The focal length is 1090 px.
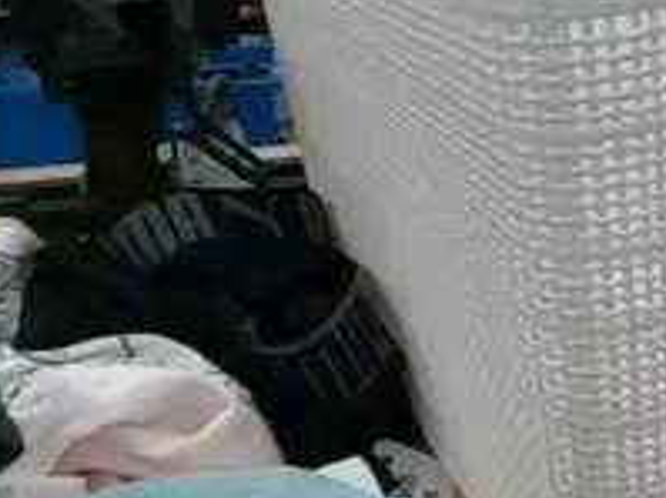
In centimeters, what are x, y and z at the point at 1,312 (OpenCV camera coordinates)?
(-13.6, 2.8, 47.0)

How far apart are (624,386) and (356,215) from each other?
19.3 centimetres

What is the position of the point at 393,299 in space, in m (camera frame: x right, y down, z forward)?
(0.024, 0.020, 0.410)

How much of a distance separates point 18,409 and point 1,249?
137mm

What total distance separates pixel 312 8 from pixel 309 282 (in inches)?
4.03

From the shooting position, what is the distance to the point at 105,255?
1.526ft

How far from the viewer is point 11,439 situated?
348 mm

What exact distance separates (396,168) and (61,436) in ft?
0.463

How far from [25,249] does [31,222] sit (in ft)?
0.759

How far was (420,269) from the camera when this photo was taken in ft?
1.160

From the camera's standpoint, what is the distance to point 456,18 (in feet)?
0.816

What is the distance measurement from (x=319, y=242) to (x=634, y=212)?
0.245 m

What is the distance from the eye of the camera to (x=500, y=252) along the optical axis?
0.266 m

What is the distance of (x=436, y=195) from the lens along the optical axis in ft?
1.005

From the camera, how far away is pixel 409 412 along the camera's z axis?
0.431m

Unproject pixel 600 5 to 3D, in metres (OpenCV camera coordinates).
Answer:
(0.053, -0.048, 0.215)

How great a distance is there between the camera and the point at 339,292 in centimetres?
42.5

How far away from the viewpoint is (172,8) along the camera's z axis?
0.538 meters
